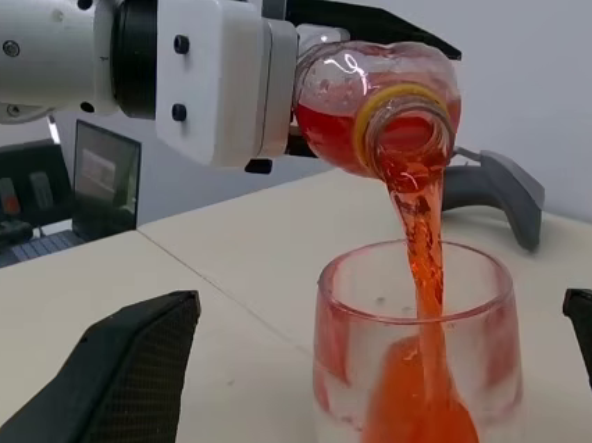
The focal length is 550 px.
The real-world width of the bottle is close to 0.057 meters.
